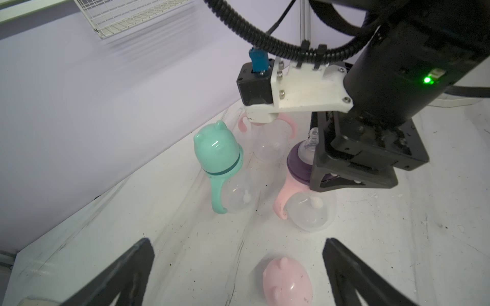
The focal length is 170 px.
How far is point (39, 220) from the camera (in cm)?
46.9
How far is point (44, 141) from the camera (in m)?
0.410
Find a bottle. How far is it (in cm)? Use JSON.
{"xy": [218, 151], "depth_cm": 24.3}
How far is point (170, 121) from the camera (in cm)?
57.1
